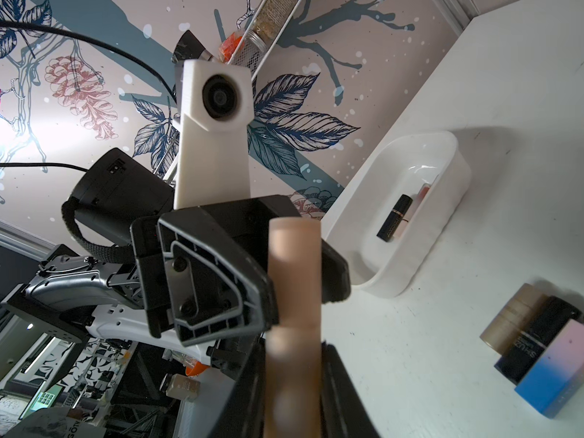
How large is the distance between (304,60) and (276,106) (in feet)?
0.38

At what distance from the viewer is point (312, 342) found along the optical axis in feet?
0.28

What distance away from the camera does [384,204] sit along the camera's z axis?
0.46m

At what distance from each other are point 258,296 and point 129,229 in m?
0.16

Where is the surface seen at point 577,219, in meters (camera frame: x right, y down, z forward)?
(0.270, 0.000, 0.233)

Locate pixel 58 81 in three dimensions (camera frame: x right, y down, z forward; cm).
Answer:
(-50.5, -27.7, 52.3)

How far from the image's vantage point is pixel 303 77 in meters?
0.59

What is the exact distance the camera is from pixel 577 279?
21.5 centimetres

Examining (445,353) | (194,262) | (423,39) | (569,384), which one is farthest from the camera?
(423,39)

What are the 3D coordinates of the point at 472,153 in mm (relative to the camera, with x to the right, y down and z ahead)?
(266, -90, 365)

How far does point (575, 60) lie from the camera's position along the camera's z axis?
12.09 inches

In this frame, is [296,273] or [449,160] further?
[449,160]

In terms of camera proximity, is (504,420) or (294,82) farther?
(294,82)

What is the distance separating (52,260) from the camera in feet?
1.12

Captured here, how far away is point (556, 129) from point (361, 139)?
40.8 centimetres

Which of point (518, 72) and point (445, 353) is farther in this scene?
point (518, 72)

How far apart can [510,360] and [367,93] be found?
57.9 centimetres

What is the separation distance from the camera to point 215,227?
112 mm

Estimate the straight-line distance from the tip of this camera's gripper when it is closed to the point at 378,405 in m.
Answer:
0.28

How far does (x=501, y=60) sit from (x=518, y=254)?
0.34m

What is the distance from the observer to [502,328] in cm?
22.7

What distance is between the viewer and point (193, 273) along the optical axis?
122mm

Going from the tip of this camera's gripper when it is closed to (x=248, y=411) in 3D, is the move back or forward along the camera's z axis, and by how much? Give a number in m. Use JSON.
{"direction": "back", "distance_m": 0.031}

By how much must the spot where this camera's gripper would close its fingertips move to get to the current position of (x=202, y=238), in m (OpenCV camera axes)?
(-0.038, -0.042, 0.009)

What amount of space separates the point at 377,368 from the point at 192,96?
0.35 meters

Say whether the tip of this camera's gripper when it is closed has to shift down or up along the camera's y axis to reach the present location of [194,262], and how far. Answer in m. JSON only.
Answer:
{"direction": "up", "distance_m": 0.030}

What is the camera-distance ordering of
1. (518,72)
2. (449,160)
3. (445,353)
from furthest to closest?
(518,72) → (449,160) → (445,353)
